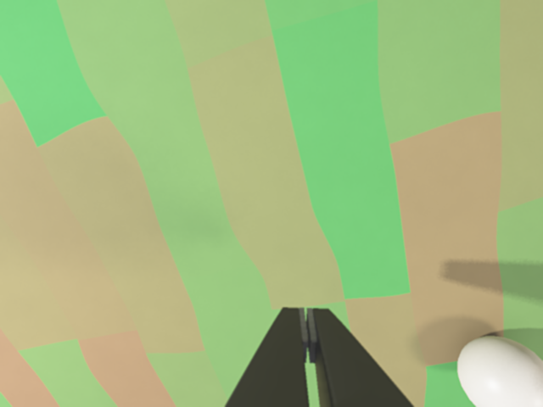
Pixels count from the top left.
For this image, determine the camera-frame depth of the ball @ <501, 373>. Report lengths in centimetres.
13.4 cm or so.
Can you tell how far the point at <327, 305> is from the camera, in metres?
0.160 m or so.
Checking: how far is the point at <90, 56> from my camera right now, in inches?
It's about 4.8 in away.
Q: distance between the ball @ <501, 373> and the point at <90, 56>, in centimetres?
About 23.3 cm, straight-line.
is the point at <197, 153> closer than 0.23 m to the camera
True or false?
True.
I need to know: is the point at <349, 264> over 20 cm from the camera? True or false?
False.
